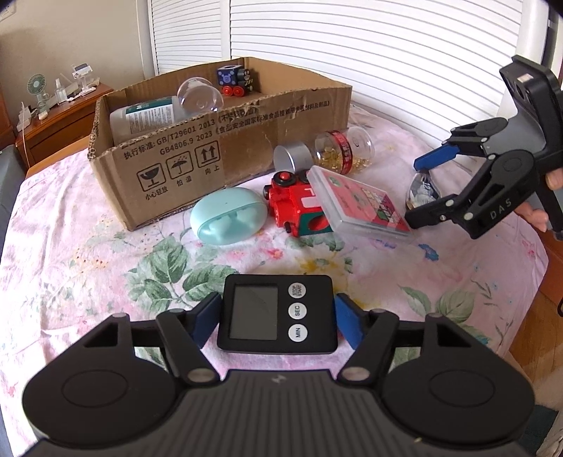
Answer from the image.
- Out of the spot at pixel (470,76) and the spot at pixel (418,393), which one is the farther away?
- the spot at pixel (470,76)
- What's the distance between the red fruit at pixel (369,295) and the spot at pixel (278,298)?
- not in this picture
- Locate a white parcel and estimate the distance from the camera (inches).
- not in frame
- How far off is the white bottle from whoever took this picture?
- 9.4 inches
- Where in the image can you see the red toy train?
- (296,207)
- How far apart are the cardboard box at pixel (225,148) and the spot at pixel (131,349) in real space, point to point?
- 6.9 inches
